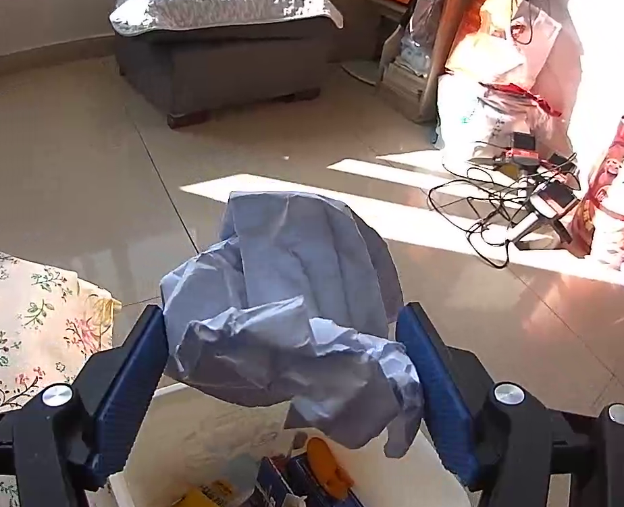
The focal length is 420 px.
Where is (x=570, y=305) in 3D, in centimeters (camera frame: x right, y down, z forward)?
(57.3, 12.9, 79.4)

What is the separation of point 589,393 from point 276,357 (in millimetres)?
798

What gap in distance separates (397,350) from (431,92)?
1319 millimetres

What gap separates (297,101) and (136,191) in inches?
26.16

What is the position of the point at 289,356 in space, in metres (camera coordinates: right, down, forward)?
(-0.005, 0.024, 0.097)

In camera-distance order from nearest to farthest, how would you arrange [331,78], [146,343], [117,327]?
1. [146,343]
2. [117,327]
3. [331,78]

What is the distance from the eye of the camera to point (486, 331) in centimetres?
72.0

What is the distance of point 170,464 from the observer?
0.358m

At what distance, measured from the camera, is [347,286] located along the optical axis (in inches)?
4.76

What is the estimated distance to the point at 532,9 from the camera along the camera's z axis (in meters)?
0.899

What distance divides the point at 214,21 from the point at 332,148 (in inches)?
18.31

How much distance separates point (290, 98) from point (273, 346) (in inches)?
51.92

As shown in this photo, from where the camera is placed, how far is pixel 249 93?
1.137 meters

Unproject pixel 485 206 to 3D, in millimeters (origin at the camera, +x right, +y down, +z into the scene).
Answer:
(455, -112, 1016)

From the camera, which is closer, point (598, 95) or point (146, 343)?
point (146, 343)

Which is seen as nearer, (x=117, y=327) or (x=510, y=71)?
(x=117, y=327)

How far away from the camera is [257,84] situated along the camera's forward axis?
1131 mm

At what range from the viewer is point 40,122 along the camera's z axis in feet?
3.304

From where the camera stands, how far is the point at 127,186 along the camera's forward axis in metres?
0.861

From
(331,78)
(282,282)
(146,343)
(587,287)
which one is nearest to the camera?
(146,343)

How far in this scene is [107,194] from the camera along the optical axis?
2.736 ft

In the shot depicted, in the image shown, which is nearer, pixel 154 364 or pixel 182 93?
pixel 154 364

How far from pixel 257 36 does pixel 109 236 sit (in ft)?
2.194
